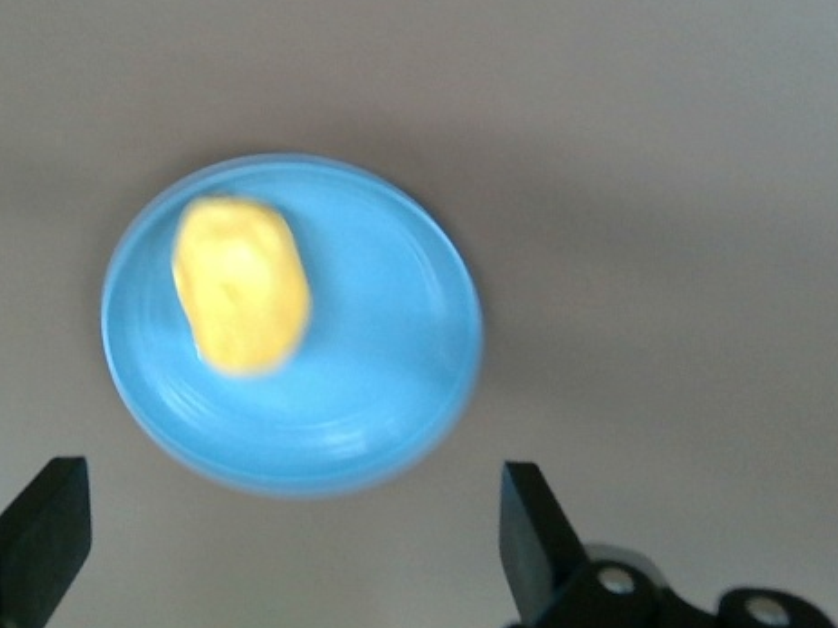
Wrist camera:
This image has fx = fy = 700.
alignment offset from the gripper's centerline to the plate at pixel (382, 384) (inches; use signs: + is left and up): -1.3, -2.3
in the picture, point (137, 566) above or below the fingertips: below
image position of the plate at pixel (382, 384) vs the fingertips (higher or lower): higher
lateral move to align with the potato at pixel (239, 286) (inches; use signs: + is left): +1.5
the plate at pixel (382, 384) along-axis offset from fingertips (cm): 22.2
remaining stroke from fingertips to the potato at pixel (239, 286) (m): 0.157
